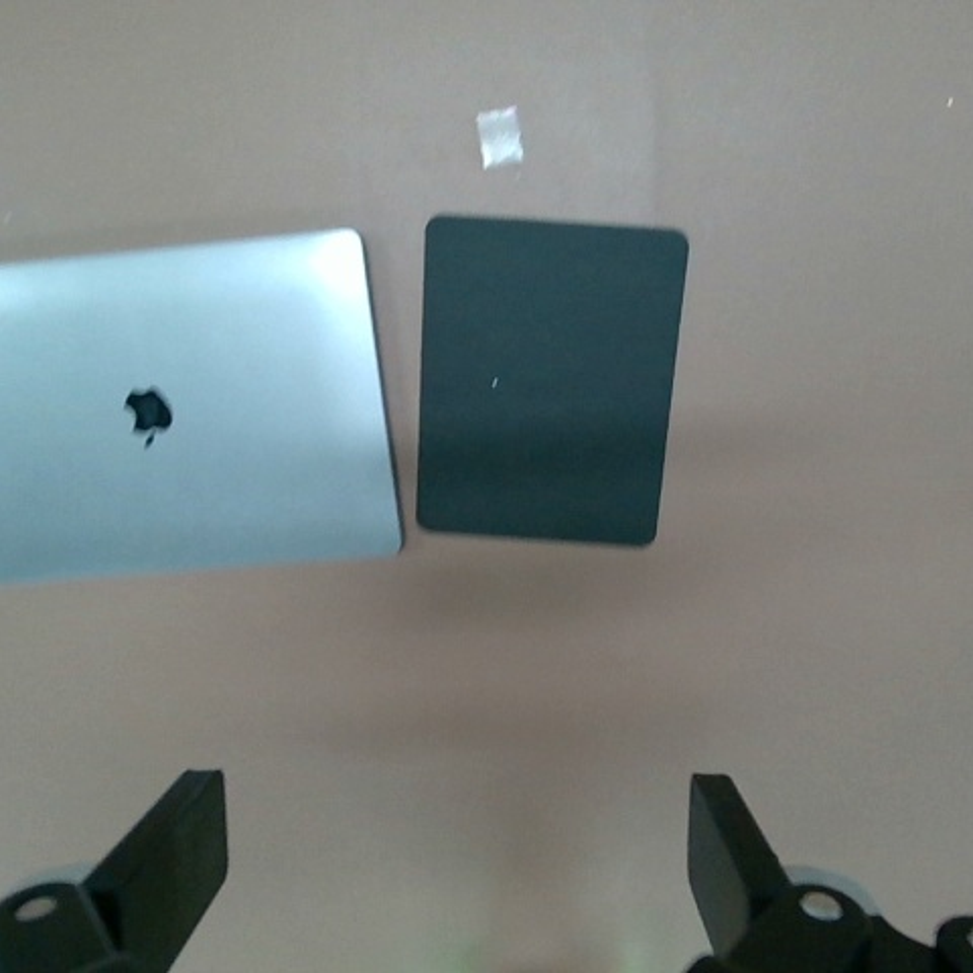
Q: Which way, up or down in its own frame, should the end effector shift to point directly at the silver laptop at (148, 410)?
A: up
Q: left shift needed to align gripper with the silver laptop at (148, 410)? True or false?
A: true
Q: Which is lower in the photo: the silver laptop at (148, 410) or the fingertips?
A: the fingertips
